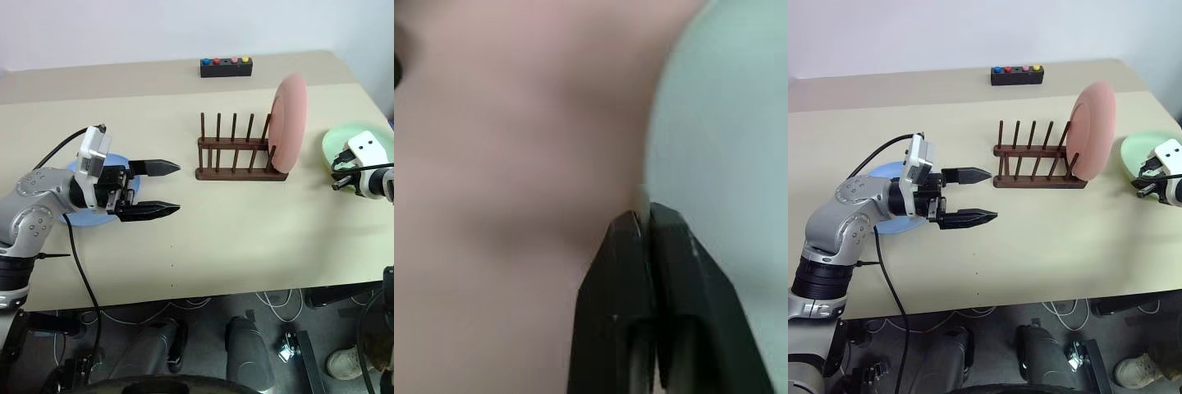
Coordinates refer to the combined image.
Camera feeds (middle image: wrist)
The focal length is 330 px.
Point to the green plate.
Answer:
(780, 164)

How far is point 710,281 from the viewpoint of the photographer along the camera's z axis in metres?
0.06

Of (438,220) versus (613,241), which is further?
(438,220)

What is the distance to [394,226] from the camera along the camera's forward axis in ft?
0.39

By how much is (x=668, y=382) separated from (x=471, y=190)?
9.5 cm

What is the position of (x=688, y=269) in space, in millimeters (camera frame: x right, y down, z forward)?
(20, 15, 66)

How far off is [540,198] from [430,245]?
1.66 inches

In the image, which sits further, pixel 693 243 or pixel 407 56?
pixel 407 56

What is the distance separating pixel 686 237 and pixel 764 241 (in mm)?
55

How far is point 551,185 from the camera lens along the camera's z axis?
0.422 feet

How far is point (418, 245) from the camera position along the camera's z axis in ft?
0.39

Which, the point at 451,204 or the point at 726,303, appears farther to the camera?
the point at 451,204

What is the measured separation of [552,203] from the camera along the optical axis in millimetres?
127

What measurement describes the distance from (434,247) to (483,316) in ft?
0.10

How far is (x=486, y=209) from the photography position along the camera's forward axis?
0.12m

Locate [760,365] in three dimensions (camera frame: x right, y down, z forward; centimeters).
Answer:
(3.0, 3.0, 5.5)

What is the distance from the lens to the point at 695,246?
70mm

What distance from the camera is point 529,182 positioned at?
0.13 m
